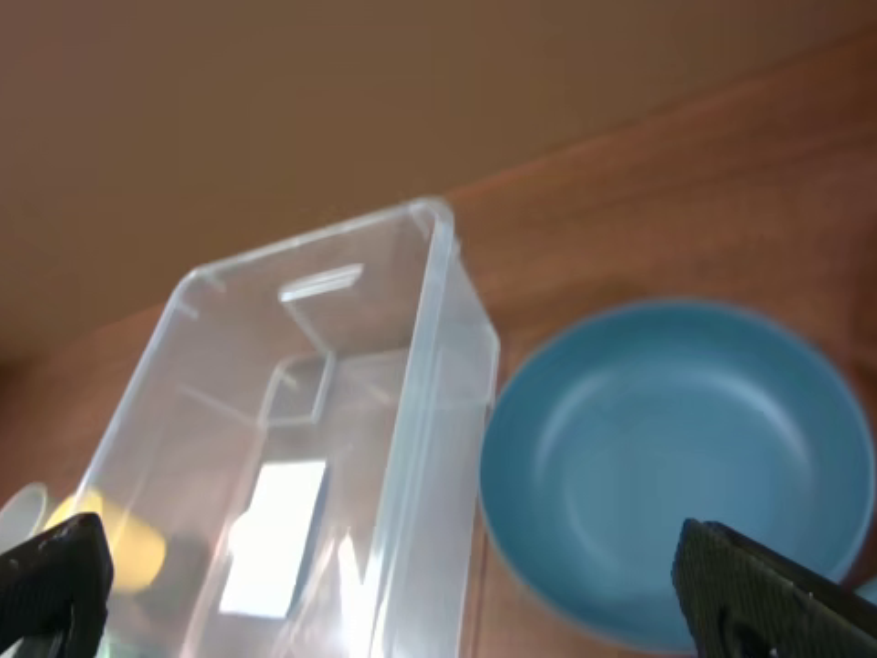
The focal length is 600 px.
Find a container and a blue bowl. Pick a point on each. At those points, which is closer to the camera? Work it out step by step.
Container: at (280, 483), depth ≈ 51.0 cm
Blue bowl: at (678, 413), depth ≈ 37.6 cm
Compare the depths: 37.6 < 51.0
Answer: blue bowl
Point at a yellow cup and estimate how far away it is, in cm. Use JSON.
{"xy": [134, 540], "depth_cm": 44.1}
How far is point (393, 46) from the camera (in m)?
0.525
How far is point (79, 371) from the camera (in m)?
0.839
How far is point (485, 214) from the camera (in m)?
0.585
